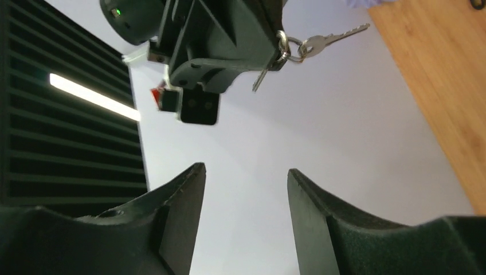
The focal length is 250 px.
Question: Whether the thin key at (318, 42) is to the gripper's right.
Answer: yes

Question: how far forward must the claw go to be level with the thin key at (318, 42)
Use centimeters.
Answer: 2.7 centimeters along the approach axis.

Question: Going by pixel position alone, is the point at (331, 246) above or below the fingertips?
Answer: In the photo, the point at (331, 246) is below the fingertips.

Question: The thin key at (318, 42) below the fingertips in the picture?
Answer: No.

